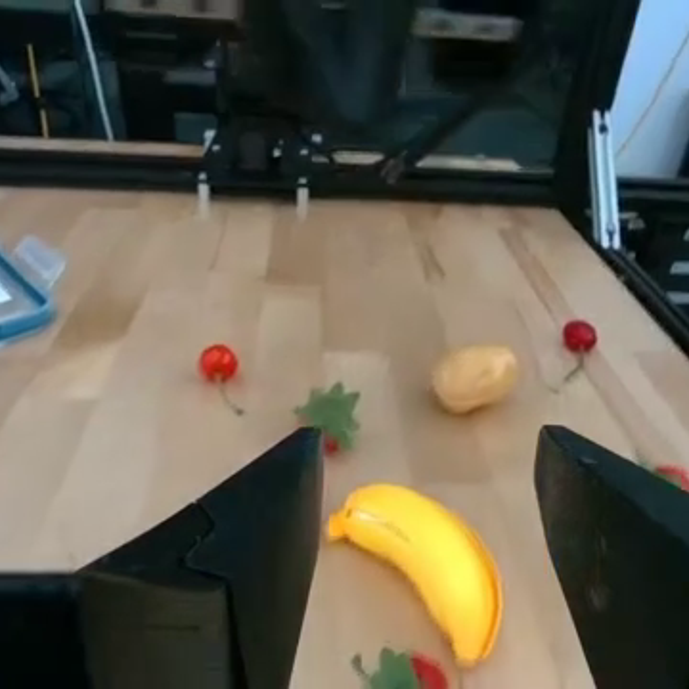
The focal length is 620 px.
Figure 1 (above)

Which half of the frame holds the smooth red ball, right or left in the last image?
right
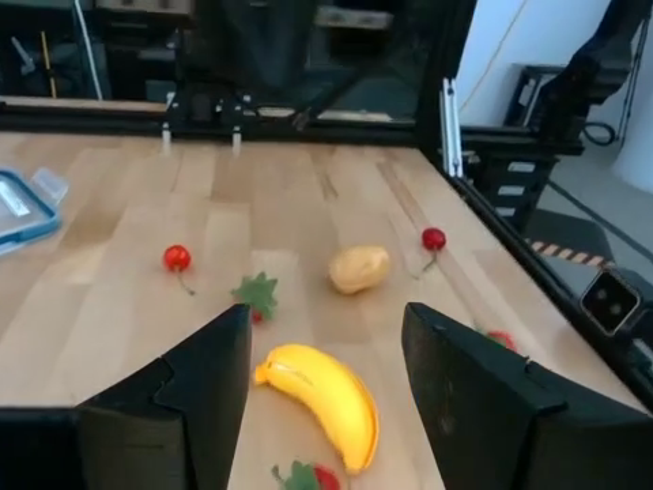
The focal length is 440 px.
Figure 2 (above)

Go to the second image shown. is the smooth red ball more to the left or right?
right
